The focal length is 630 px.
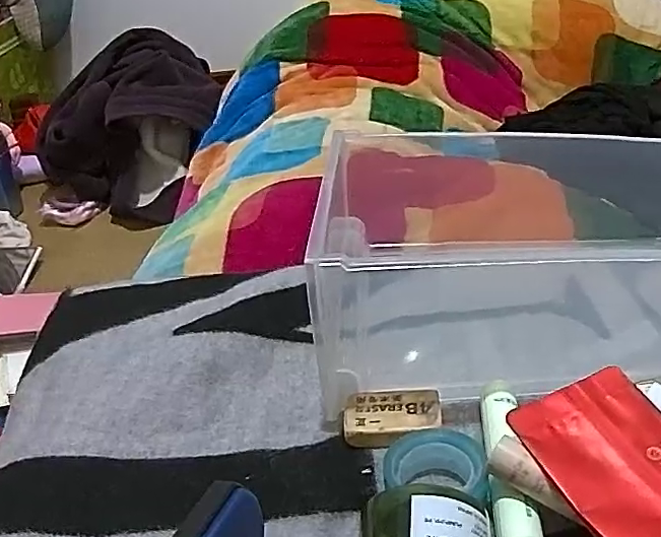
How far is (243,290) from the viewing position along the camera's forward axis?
0.35 m

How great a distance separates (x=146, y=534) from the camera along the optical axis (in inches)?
8.46

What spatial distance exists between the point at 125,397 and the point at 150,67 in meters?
0.79

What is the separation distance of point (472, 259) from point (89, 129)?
85.5 centimetres

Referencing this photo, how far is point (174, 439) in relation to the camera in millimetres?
258

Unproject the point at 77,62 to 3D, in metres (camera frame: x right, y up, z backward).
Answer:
(-0.846, 0.641, -1.813)

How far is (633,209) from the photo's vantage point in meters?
0.37

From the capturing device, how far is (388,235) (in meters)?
0.39

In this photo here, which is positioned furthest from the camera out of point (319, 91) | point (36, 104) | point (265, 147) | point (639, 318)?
point (36, 104)

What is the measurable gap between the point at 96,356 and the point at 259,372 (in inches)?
3.75

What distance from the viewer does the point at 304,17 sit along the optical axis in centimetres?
88.3

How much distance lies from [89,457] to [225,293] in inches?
5.35

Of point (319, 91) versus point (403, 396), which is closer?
point (403, 396)

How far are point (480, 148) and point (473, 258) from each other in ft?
0.50

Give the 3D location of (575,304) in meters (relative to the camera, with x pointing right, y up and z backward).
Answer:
(0.097, -0.014, -0.234)

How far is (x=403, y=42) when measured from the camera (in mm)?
847

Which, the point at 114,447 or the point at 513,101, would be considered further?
the point at 513,101

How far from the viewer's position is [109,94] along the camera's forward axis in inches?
36.96

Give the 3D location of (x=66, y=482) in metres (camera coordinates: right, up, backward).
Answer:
(-0.116, -0.084, -0.235)

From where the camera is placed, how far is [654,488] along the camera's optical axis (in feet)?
0.56

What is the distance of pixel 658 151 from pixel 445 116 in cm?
47.4

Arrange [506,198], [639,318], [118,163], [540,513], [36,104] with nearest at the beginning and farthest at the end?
[540,513]
[639,318]
[506,198]
[118,163]
[36,104]
